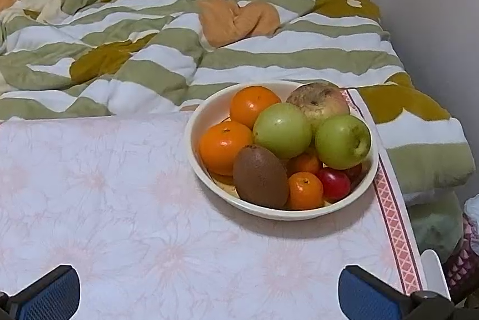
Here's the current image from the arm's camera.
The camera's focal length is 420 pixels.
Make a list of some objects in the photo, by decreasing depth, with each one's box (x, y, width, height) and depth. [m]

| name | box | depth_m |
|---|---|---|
| white bowl | [184, 80, 195, 141] | 0.459 |
| orange fruit | [229, 86, 52, 43] | 0.429 |
| orange fruit | [198, 120, 55, 56] | 0.392 |
| orange fruit | [288, 150, 34, 25] | 0.390 |
| green apple | [253, 102, 60, 57] | 0.369 |
| orange fruit | [288, 171, 35, 39] | 0.367 |
| green apple | [315, 115, 57, 55] | 0.357 |
| brown round fruit | [233, 145, 57, 64] | 0.354 |

